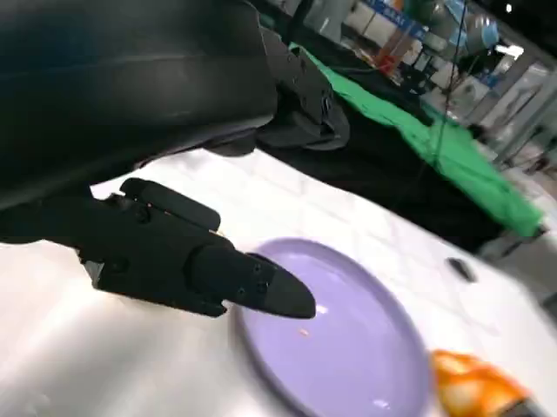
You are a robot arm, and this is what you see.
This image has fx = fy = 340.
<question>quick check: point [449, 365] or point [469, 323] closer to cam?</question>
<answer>Point [449, 365] is in front.</answer>
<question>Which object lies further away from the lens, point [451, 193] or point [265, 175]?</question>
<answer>Point [451, 193] sits farther back.</answer>
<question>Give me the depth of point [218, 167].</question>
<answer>It's 0.456 m away.</answer>
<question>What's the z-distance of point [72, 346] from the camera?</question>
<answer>It's about 0.208 m away.</answer>
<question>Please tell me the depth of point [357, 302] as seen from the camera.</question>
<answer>0.363 m or so.</answer>
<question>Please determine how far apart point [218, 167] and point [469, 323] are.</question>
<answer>The distance is about 0.413 m.</answer>
